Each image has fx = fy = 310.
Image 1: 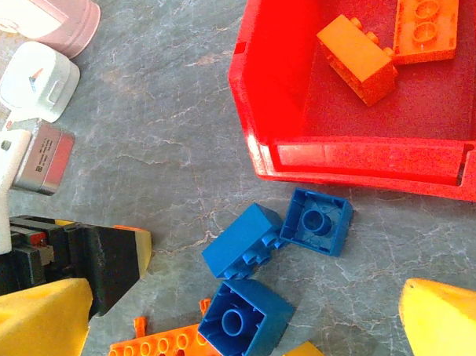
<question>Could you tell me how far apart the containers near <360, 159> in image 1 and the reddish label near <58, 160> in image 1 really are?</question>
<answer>~176 millimeters.</answer>
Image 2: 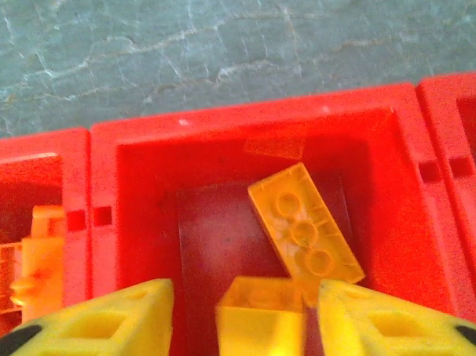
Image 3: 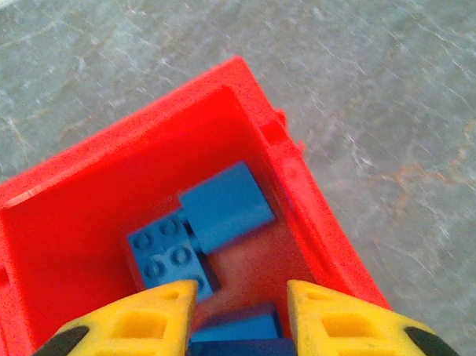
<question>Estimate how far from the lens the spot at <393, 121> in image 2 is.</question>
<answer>~109 millimeters.</answer>
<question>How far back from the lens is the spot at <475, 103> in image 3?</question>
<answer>~172 millimeters.</answer>
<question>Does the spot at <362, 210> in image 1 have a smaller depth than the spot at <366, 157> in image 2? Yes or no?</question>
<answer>No.</answer>
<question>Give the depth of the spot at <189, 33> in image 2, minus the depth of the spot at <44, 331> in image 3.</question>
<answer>101 millimeters.</answer>
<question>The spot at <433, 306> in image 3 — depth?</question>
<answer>~153 millimeters.</answer>
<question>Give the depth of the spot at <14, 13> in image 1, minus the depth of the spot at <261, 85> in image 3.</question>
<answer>161 millimeters.</answer>
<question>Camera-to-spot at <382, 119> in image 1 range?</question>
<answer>~187 millimeters.</answer>
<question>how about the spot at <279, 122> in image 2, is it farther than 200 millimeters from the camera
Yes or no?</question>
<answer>No.</answer>
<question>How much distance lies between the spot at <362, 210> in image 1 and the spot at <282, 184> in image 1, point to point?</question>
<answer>~56 millimeters.</answer>
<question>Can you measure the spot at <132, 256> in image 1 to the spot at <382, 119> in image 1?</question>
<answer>~191 millimeters.</answer>
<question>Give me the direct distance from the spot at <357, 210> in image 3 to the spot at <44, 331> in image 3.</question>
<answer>~154 millimeters.</answer>
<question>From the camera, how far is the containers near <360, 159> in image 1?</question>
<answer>~151 millimeters.</answer>
